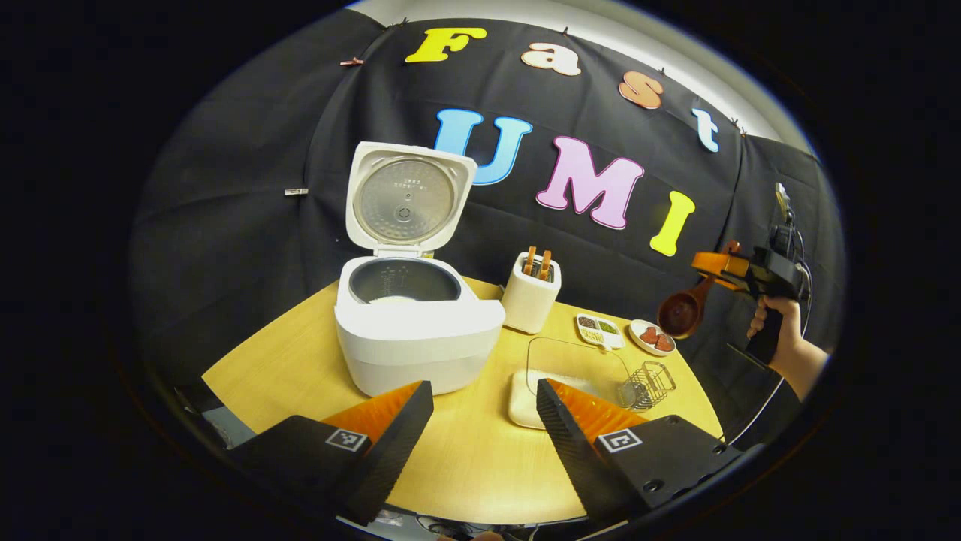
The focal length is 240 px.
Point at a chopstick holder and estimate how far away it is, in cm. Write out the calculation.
Location: (530, 294)
Edge pixels: (507, 281), (555, 299)
Span in the image = sqrt((555 - 507)^2 + (299 - 281)^2) = 51 px
Physical span: about 12.5 cm
Depth = focal length * physical span / span in the image = 240 * 12.5 / 51 = 58.8 cm
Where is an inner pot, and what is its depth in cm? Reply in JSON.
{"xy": [402, 282], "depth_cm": 51.4}
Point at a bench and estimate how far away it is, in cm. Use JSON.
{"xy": [465, 458], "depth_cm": 24.9}
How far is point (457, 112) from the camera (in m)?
0.650
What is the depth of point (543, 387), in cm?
13.2
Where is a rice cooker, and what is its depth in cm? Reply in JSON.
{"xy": [417, 330], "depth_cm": 25.3}
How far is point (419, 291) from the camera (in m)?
0.526
